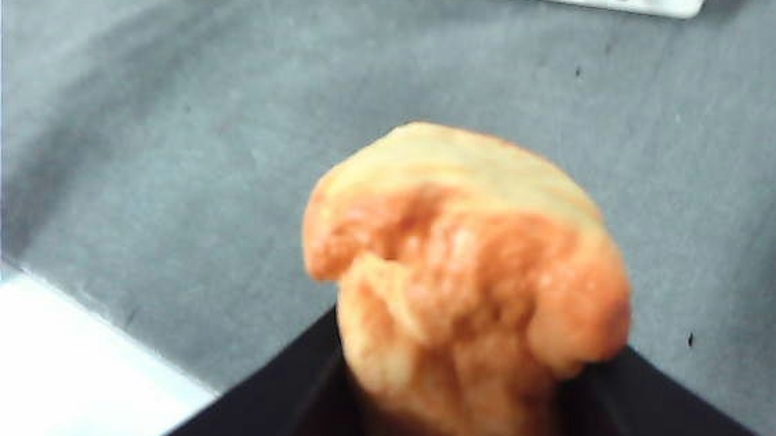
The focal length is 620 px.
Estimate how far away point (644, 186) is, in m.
0.334
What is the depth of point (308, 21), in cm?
47.7
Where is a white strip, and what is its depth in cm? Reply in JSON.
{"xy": [69, 398], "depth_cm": 40.4}
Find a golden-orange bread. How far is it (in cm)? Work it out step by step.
Position in the image: (463, 273)
Endpoints: (341, 339), (622, 257)
Size in pixels = √((622 − 341)² + (339 − 257)²) = 293 px
Physical size ≈ 3.9 cm
Depth = focal length × physical size ÷ size in pixels = 620 × 3.9 ÷ 293 = 8.3 cm
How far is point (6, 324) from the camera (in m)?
0.450
